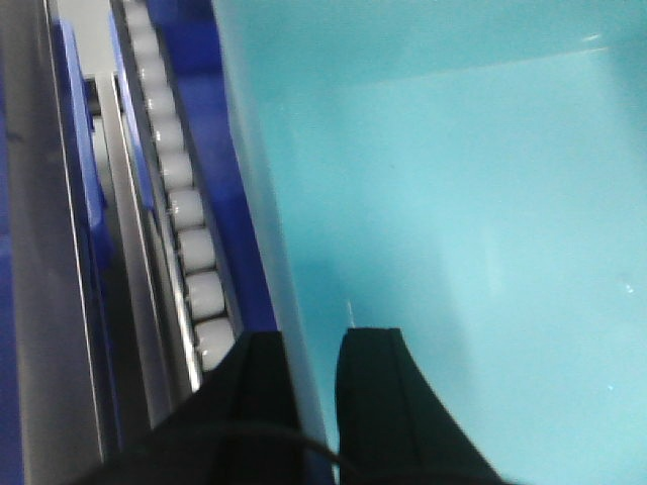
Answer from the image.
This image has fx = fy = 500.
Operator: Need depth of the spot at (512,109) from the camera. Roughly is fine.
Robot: approx. 22cm
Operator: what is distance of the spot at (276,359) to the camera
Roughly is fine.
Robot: approx. 10cm
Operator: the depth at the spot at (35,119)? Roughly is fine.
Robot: approx. 36cm
